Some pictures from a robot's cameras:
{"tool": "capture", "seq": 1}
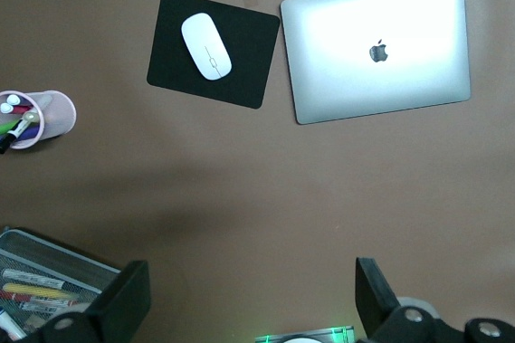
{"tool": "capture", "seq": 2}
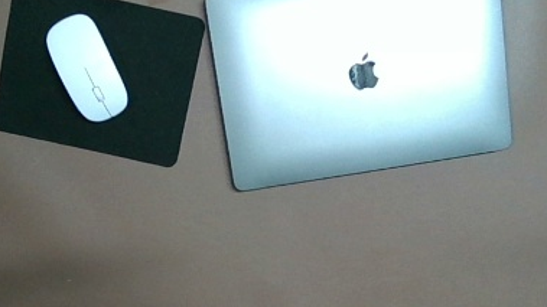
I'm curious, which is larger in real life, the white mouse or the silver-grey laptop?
silver-grey laptop

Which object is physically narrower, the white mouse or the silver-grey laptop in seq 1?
white mouse

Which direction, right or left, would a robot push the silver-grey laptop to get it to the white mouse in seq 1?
left

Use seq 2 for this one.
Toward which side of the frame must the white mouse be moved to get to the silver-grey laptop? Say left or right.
right

